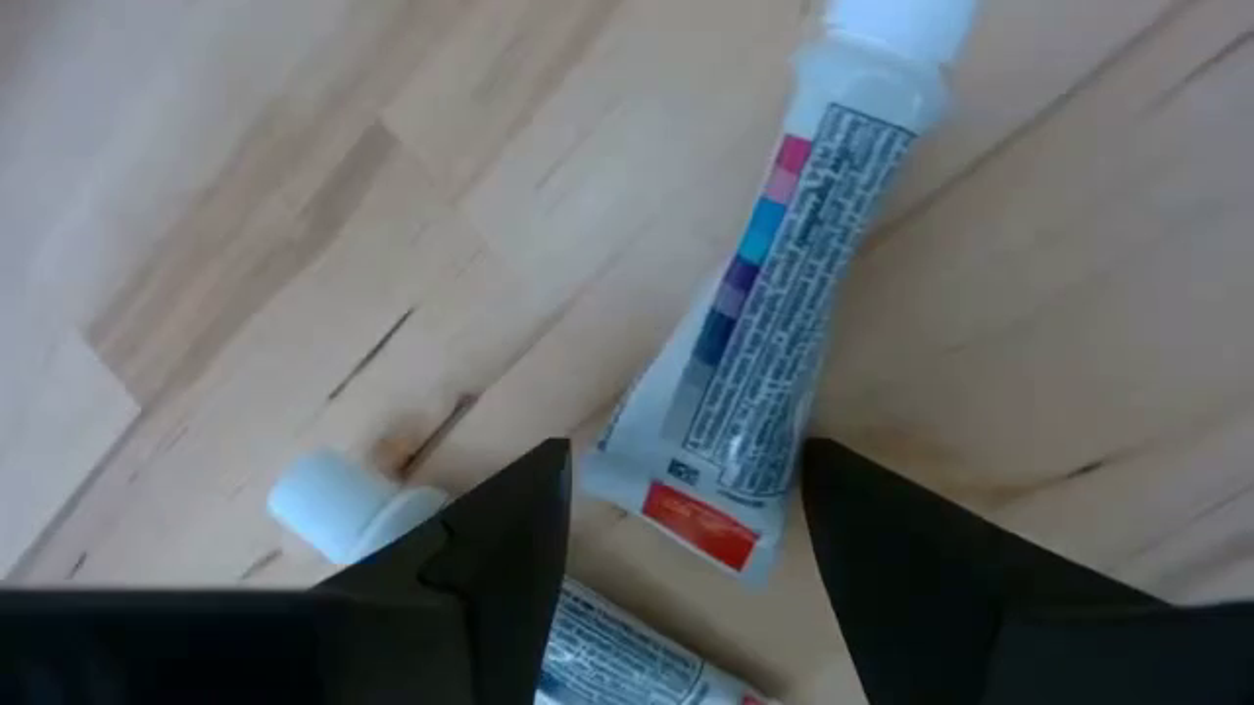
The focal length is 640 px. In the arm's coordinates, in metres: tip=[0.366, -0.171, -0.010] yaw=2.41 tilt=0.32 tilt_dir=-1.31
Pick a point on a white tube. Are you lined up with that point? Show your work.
White tube: at (774, 314)
Spot straight below the gripper: (689, 464)
Offset right in the picture ≈ 0.014 m
Offset up in the picture ≈ 0.028 m
Picture right, in the arm's axes = (cos(yaw), sin(yaw)) = (cos(2.41), sin(2.41)) = (-0.744, 0.668)
Picture up, in the arm's axes = (-sin(yaw), cos(yaw)) = (-0.668, -0.744)
Move = offset right × picture right + offset up × picture up = 0.014 × (-0.744, 0.668) + 0.028 × (-0.668, -0.744) = (-0.029, -0.011) m
Target = tip + move = (0.366, -0.171) + (-0.029, -0.011) = (0.337, -0.182) m
Length of the move = √((-0.029)² + (-0.011)²) = 0.031 m
Lined up (within 0.02 m)? 0.031 ≥ 0.02, so no
